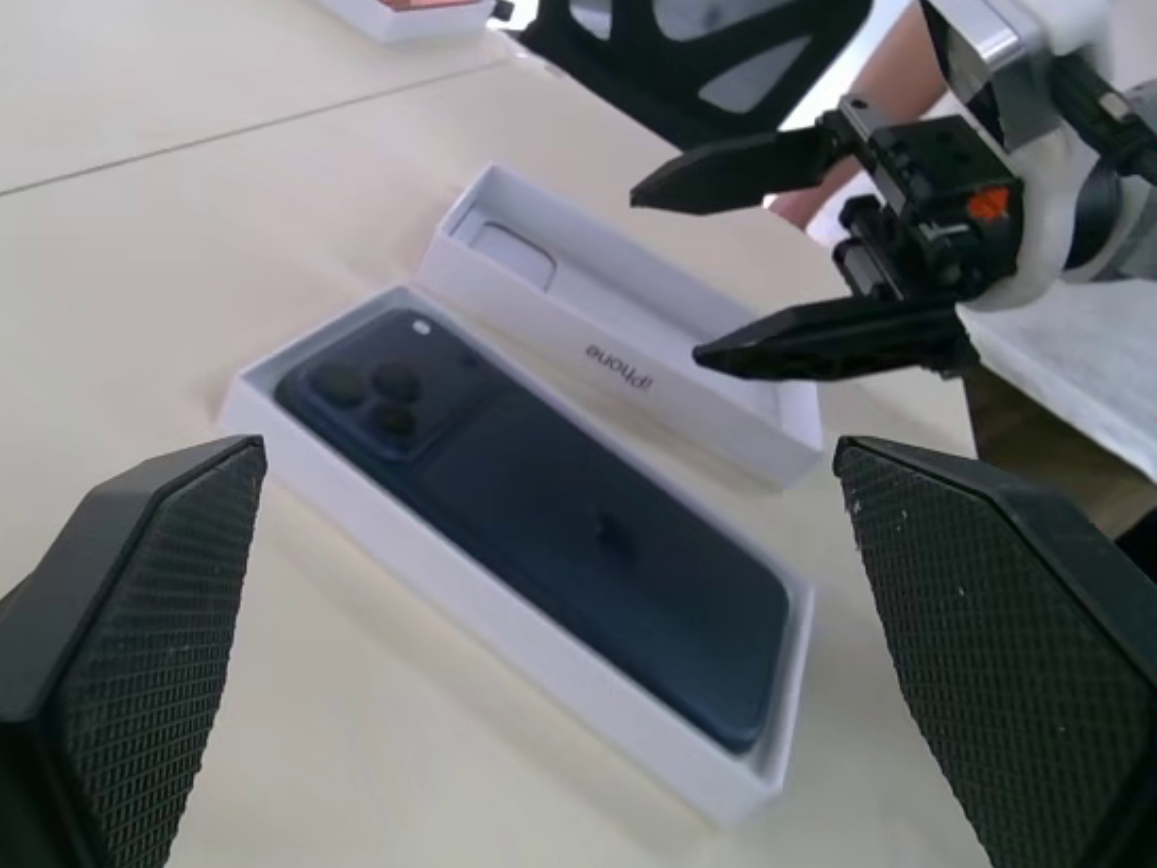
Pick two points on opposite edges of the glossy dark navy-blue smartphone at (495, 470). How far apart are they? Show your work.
Actual span ≈ 15.4 cm
Edges: (330, 347), (773, 677)
Span in the image = √((773 - 330)² + (677 - 347)²) = 552 px
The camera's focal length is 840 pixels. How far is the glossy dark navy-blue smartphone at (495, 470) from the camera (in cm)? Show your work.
Depth = focal length × actual span / span in the image = 840 × 15.4 / 552 = 23.4 cm
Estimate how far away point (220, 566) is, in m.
0.09
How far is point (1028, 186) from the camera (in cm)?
24.4
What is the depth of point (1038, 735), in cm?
6.7
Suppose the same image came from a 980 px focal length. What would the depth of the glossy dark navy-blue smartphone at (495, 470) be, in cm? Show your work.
Depth = focal length × actual span / span in the image = 980 × 15.4 / 552 = 27.3 cm
